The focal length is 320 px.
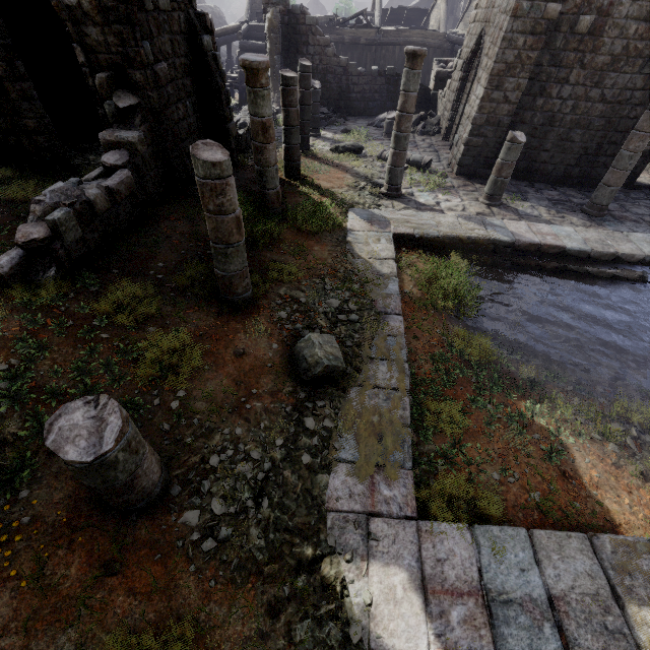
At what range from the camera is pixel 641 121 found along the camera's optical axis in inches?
367

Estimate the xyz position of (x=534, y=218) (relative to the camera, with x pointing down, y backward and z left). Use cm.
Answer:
(-348, -1066, -688)

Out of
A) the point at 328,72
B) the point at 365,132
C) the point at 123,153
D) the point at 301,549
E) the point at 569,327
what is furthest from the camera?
the point at 328,72

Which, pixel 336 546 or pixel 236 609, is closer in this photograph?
pixel 236 609

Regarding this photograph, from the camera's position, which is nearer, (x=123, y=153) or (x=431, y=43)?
(x=123, y=153)

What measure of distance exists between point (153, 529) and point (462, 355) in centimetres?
568

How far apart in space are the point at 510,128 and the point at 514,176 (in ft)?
6.23

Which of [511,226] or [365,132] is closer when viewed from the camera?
[511,226]

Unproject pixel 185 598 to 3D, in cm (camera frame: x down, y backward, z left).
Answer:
(269, -320, 137)

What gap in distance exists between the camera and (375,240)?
8656mm

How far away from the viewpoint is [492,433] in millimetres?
5195

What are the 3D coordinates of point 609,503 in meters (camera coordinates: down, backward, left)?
(2.48, -4.52, -3.97)

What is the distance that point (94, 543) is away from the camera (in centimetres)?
332

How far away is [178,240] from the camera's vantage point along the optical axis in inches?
265

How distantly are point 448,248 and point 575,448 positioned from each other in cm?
577

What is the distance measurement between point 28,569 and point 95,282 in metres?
3.76

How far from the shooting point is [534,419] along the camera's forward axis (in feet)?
17.8

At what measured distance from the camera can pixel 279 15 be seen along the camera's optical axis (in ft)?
56.4

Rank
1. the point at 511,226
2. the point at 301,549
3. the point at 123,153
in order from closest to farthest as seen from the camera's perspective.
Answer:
the point at 301,549 < the point at 123,153 < the point at 511,226

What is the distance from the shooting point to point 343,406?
199 inches

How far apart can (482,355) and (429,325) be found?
46.9 inches

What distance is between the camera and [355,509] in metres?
4.05

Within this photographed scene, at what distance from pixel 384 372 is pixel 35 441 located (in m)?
4.80
